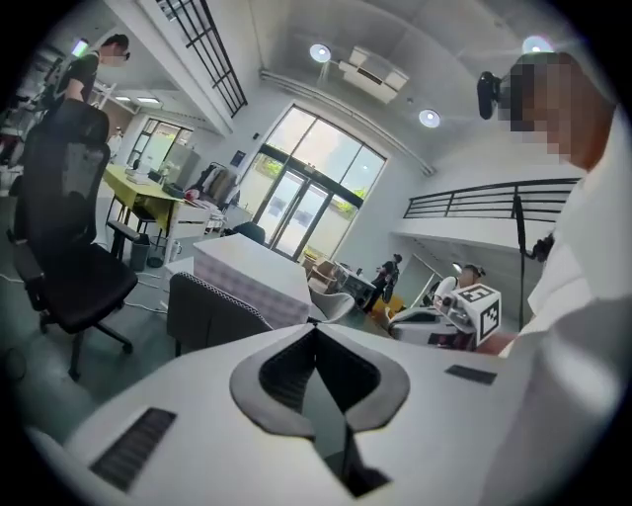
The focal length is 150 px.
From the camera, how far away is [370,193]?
4.052m

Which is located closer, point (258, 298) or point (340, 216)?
point (258, 298)

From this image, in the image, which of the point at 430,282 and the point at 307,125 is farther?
the point at 430,282

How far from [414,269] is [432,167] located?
3.366 meters

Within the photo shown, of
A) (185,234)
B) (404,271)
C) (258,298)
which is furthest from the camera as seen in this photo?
(404,271)

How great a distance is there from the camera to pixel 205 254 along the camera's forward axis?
64.2cm

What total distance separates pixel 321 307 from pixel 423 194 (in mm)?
4626

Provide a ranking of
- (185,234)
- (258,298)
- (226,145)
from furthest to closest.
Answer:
(226,145) > (185,234) > (258,298)

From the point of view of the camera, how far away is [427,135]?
3549mm

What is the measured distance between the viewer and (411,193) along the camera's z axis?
4115 mm

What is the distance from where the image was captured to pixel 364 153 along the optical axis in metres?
4.033

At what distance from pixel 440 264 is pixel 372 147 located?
4.723 metres

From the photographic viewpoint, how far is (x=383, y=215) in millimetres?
4181

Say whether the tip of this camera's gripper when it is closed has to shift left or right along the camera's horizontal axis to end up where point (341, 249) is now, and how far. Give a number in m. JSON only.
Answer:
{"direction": "right", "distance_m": 0.738}

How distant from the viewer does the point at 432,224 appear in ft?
9.537

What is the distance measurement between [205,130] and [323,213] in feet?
14.943

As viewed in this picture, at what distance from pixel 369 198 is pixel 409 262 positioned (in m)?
2.450

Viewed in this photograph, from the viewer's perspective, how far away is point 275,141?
148.96 inches

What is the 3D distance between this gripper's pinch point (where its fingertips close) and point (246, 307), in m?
0.341

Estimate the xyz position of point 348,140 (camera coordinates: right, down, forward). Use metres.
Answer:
(1.028, -3.533, 3.945)

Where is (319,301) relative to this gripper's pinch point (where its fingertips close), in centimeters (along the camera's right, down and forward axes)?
(3.2, 38.9, 123.0)

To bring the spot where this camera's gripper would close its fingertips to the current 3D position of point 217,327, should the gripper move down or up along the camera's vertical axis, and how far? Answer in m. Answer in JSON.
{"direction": "down", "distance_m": 0.169}

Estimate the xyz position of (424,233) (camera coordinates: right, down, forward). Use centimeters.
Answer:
(257.5, -48.2, 305.9)

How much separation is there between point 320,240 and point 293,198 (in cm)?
147.1

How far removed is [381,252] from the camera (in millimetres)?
4343

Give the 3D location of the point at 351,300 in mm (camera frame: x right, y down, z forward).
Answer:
(285, 372, 1138)

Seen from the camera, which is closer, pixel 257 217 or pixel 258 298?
pixel 258 298
